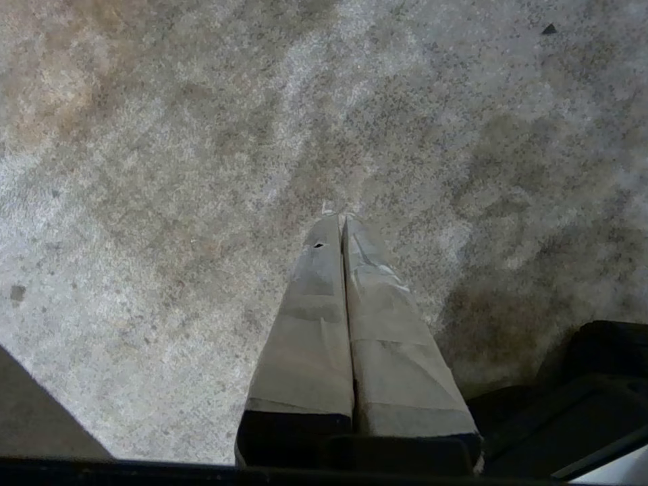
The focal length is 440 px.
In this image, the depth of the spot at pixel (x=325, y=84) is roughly 0.48 m.
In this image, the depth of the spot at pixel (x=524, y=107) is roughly 0.49 m.
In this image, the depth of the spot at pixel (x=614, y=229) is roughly 0.52 m.
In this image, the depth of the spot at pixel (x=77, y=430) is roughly 0.56 m.
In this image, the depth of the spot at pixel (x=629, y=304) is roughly 0.54 m.
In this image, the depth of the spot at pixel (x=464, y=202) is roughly 0.51 m.
